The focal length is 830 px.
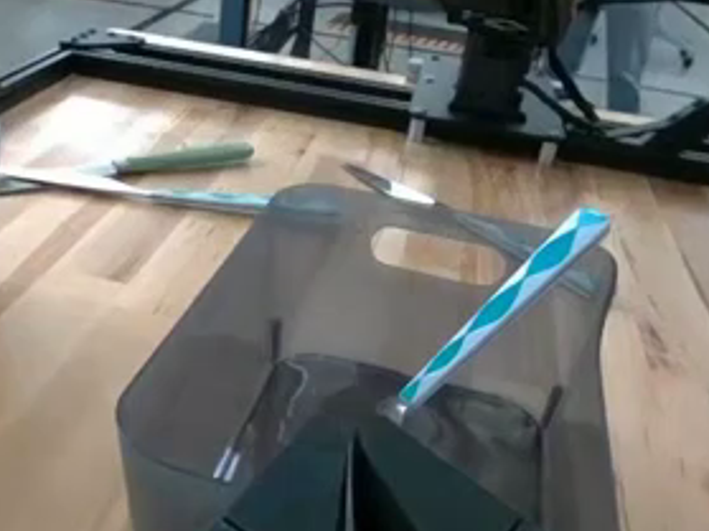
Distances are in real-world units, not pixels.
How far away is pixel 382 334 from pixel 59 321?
5.98 inches

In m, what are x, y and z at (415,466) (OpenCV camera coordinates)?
(0.006, 0.021, 0.086)

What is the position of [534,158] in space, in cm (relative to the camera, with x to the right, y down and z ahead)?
(14.3, -8.5, 68.4)

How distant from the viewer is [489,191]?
23.88 inches

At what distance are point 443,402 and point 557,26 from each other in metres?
0.398

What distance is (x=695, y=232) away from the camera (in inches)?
23.44

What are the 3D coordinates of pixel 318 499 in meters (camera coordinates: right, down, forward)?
(-0.003, 0.022, 0.076)

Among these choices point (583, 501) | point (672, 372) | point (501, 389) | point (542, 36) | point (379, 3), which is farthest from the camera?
point (379, 3)

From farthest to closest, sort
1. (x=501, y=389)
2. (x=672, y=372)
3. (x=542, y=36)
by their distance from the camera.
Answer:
(x=542, y=36) > (x=672, y=372) > (x=501, y=389)

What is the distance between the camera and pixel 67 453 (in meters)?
0.303

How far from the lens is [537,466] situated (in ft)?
1.120

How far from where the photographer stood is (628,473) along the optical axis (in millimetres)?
345

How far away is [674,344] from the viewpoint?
0.450 m

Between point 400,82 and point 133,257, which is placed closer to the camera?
point 133,257

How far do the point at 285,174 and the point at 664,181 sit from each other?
30.9 centimetres

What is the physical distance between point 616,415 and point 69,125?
438 millimetres

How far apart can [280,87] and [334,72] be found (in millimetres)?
85

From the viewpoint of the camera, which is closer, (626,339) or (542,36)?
(626,339)

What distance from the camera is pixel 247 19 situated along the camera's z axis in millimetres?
1733

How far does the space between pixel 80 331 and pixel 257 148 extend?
27.9 centimetres

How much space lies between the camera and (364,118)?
0.703 metres

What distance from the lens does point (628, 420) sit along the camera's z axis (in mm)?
381

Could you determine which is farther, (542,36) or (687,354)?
(542,36)
